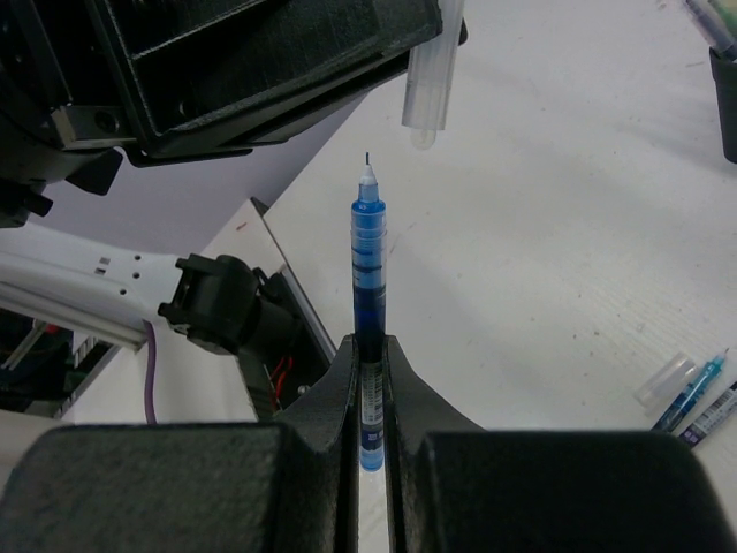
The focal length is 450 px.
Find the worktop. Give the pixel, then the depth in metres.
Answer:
(577, 232), 0.373 metres

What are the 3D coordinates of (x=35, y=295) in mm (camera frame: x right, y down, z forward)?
(-489, 17, 638)

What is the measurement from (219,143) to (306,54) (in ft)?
0.134

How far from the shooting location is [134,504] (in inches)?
1.20

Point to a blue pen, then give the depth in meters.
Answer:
(369, 249), 0.122 meters

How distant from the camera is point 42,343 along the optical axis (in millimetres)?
1332

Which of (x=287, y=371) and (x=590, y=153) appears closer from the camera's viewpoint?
(x=590, y=153)

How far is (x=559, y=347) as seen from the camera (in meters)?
0.344

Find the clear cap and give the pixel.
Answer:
(428, 68)

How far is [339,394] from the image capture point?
0.094m

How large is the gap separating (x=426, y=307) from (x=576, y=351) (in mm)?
146

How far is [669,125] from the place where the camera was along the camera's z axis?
0.363 meters

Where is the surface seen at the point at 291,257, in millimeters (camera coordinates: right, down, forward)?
(-114, -35, 605)

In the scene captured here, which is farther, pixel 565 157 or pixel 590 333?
pixel 565 157

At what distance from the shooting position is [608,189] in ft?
1.222

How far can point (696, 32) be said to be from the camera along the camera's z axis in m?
0.383

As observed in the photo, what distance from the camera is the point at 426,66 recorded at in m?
0.104

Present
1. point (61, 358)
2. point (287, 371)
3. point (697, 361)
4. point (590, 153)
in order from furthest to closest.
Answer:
point (61, 358), point (287, 371), point (590, 153), point (697, 361)

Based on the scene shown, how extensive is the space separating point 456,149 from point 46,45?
43.1 centimetres

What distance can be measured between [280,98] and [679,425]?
11.81 inches
